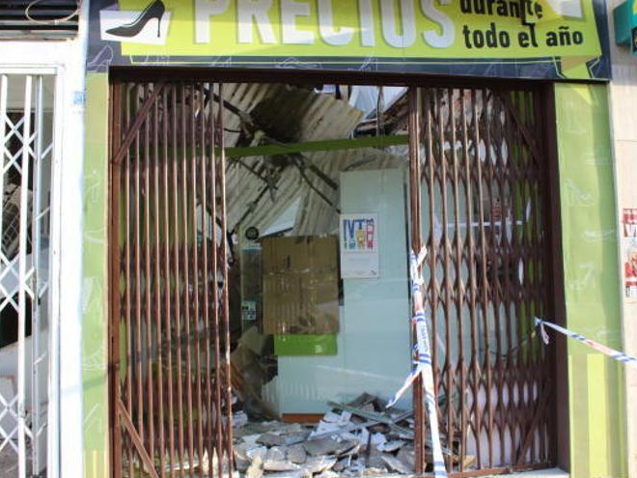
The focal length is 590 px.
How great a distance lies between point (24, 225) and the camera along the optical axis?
13.2 ft

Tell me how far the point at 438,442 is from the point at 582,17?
3378 millimetres

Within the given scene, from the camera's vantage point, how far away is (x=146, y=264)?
4123 mm

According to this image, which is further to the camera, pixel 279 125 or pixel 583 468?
pixel 279 125

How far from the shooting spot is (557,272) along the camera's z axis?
4.55m

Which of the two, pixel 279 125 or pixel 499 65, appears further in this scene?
pixel 279 125

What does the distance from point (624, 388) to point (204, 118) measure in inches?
147

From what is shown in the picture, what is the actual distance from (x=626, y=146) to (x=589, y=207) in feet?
1.87

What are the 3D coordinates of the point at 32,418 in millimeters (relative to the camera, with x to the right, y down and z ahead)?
(-2017, 1264, 4063)

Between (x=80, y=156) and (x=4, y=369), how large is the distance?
203 centimetres

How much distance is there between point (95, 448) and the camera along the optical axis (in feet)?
12.8

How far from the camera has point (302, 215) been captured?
6509 millimetres

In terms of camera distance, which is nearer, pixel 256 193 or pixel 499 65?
pixel 499 65

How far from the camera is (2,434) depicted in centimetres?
409

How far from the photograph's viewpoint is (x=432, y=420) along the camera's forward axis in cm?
360

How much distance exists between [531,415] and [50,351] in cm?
357

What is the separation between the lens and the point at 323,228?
21.1 feet

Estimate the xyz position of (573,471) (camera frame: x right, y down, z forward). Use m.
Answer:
(1.89, 1.73, 4.41)

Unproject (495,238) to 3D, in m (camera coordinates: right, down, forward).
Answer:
(1.38, -0.01, 4.60)

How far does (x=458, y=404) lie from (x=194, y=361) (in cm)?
203

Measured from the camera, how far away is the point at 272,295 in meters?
6.29
